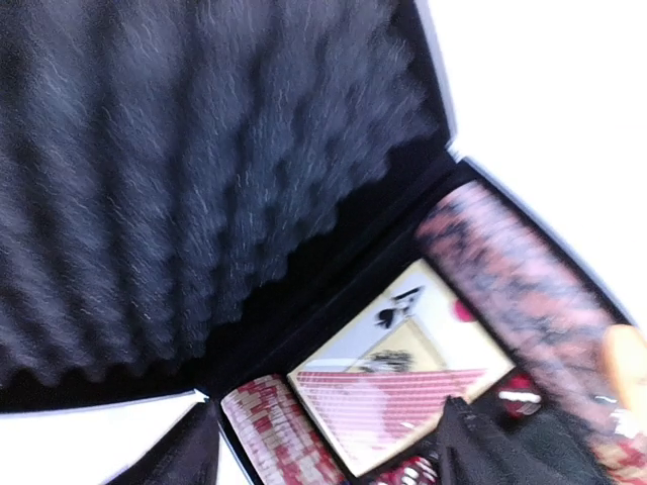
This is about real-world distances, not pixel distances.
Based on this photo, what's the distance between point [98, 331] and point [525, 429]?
19.2 centimeters

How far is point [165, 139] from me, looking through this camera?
8.6 centimeters

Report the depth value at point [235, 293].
16.8 centimeters

